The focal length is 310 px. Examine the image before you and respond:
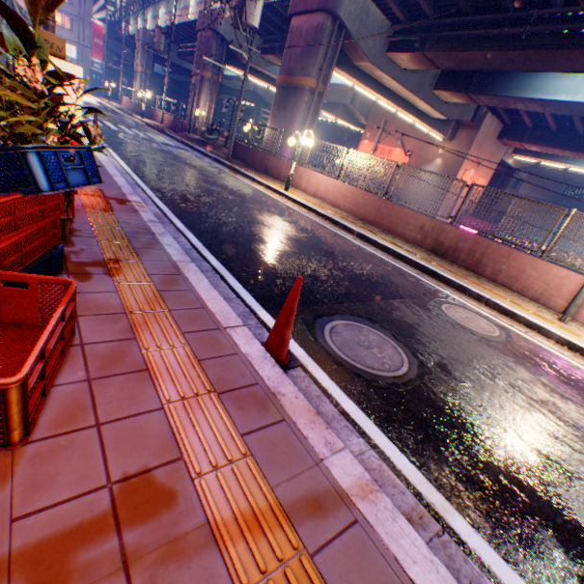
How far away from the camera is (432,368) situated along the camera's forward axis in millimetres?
3696

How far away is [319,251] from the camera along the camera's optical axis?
6.84 meters

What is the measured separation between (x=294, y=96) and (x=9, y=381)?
63.6ft

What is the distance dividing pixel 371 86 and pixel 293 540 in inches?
926

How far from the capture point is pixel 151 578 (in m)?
1.15

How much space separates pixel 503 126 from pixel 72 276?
3502cm

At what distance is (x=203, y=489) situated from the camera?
148 cm

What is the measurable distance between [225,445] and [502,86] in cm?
2383

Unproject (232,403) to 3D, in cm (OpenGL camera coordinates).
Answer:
(-39, -73, -201)

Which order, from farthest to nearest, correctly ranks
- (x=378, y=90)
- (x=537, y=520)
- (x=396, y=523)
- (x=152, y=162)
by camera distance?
1. (x=378, y=90)
2. (x=152, y=162)
3. (x=537, y=520)
4. (x=396, y=523)

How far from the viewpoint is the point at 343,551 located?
1435 mm

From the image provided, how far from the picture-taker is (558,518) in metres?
2.26

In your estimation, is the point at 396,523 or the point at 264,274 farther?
the point at 264,274

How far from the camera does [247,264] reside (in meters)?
4.87

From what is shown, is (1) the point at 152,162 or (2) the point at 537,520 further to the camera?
(1) the point at 152,162

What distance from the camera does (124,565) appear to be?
1.17 m

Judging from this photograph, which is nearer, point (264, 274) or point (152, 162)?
point (264, 274)

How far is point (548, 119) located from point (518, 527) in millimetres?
30873

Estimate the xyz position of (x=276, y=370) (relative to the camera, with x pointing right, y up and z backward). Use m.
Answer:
(-0.12, -0.62, -2.45)

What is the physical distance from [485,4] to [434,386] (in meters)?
17.8

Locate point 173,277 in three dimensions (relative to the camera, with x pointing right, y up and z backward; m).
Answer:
(-1.27, 0.15, -3.29)

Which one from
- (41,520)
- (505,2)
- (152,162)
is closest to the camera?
(41,520)

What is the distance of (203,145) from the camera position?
72.4 ft
